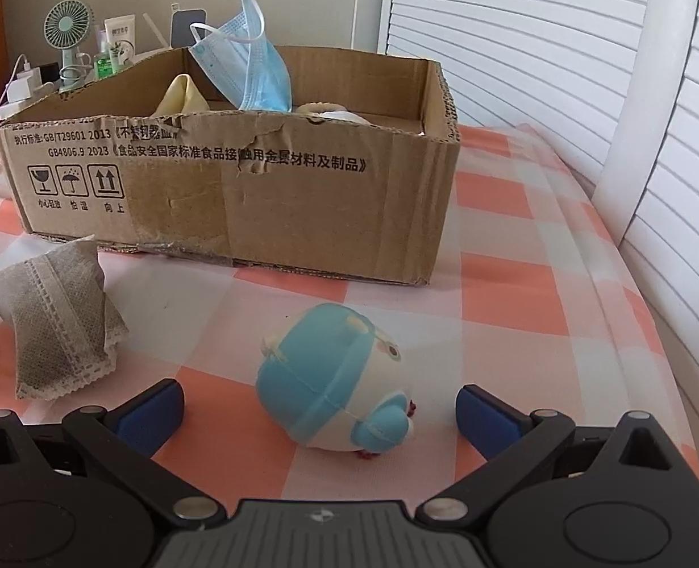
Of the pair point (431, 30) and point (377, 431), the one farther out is point (431, 30).
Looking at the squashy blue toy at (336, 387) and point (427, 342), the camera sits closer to the squashy blue toy at (336, 387).
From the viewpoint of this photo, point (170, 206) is 189 millimetres away.
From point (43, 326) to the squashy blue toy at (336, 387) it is 116 millimetres.
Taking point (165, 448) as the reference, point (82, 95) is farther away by 107 millimetres.
